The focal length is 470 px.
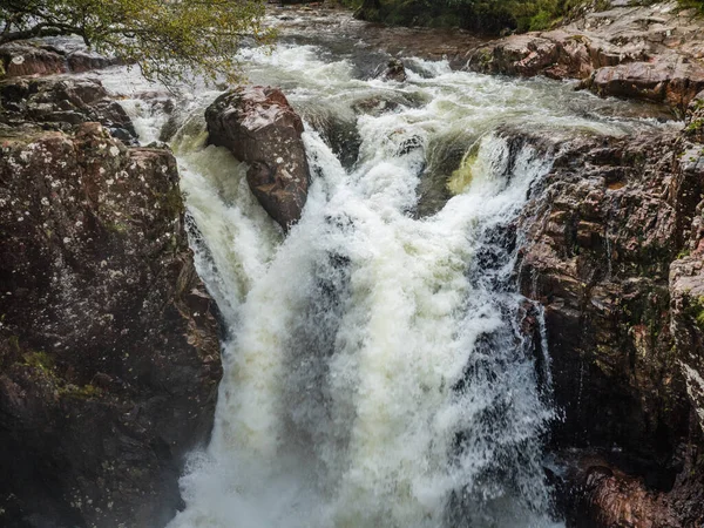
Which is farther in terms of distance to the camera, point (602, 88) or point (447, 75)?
point (447, 75)

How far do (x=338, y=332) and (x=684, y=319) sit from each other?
5122mm

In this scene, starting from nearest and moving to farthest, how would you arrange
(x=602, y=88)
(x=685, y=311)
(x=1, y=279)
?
(x=685, y=311)
(x=1, y=279)
(x=602, y=88)

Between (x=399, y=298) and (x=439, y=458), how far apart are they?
2.59m

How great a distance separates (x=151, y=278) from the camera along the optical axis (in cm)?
700

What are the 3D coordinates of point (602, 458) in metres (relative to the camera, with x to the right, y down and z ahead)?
(3.69, 2.86, 6.93)

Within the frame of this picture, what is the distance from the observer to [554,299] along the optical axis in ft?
24.0

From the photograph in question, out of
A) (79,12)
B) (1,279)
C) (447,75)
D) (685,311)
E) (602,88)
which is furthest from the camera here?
(447,75)

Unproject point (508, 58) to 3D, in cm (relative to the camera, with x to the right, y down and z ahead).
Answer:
(501, -659, 1507)

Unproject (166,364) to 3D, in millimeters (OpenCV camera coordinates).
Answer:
(-2862, 1544, 7246)

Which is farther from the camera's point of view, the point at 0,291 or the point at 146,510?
the point at 146,510

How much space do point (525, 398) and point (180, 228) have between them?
19.8 ft

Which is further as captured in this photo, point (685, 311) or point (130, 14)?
point (130, 14)

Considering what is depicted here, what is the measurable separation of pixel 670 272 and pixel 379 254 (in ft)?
14.8

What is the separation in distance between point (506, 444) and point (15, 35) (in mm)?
9698

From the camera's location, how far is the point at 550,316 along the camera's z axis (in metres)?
7.27

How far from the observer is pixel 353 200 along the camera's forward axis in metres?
9.98

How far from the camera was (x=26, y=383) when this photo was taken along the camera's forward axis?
6188mm

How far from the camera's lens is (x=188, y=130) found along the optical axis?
11.3 meters

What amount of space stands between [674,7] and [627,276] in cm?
1230

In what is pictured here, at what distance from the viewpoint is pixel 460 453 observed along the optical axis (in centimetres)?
727

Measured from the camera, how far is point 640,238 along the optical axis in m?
6.76

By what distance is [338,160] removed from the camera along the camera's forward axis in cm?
1113
